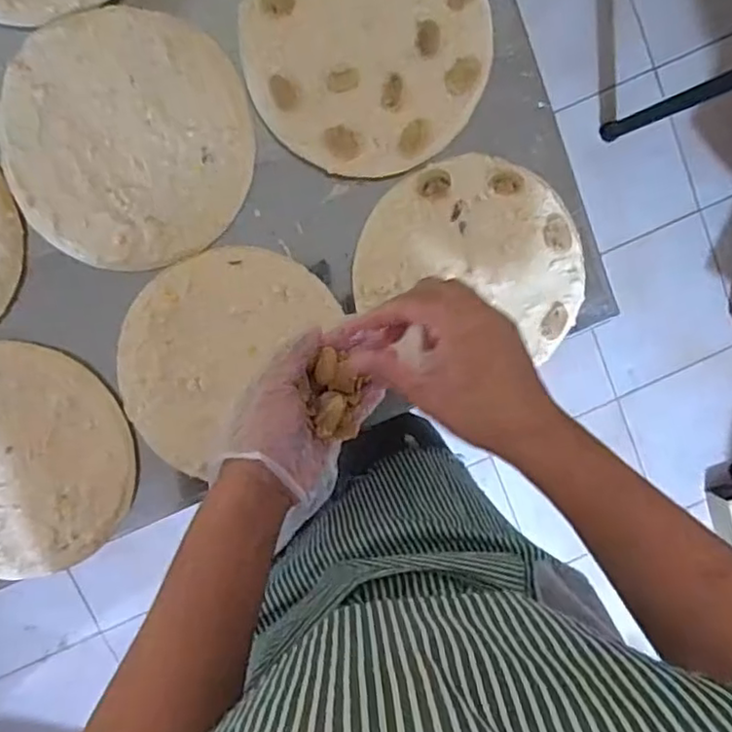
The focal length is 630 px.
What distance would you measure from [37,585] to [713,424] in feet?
4.862

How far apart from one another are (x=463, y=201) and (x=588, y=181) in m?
0.903

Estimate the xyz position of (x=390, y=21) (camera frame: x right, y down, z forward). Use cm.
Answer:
(1.9, -28.3, 52.9)

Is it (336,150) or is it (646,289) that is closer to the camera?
(336,150)

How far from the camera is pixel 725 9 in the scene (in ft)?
4.368

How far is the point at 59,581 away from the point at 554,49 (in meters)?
1.470

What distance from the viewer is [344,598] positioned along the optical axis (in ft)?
1.360

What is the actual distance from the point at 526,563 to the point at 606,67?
1.134m

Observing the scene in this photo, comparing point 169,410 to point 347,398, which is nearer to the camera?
point 347,398

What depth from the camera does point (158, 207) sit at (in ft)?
1.729

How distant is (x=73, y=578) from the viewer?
1254 mm

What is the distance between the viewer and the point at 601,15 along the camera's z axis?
1303mm

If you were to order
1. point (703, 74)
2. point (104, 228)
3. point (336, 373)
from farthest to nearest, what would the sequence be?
point (703, 74), point (104, 228), point (336, 373)

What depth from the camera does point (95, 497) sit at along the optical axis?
53.8 centimetres

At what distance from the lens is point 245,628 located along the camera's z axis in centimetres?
39.0

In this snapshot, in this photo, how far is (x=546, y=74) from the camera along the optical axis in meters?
1.304

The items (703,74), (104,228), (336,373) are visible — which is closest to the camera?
(336,373)

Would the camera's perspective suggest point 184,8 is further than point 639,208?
No

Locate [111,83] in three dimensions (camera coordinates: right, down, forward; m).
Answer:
(-0.208, -0.230, 0.508)

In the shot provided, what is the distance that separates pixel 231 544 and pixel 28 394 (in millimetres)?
264

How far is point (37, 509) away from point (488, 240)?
459mm

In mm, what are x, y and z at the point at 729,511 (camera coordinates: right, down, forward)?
(779, 314, 1395)

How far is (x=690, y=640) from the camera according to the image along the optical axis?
0.354 meters
